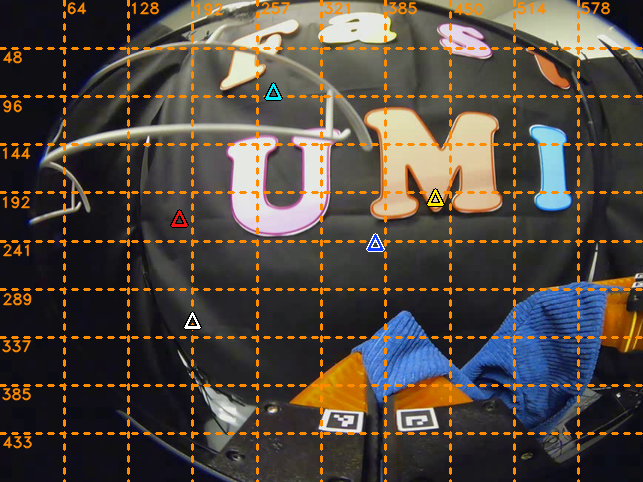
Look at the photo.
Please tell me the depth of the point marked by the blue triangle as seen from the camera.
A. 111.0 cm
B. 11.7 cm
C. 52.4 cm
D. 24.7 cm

C. 52.4 cm

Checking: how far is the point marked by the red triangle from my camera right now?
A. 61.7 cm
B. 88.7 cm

A. 61.7 cm

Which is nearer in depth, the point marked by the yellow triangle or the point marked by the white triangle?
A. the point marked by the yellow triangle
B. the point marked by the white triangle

A. the point marked by the yellow triangle

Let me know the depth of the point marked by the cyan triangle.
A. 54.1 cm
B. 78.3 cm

A. 54.1 cm

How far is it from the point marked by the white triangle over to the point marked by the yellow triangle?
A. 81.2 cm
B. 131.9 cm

A. 81.2 cm

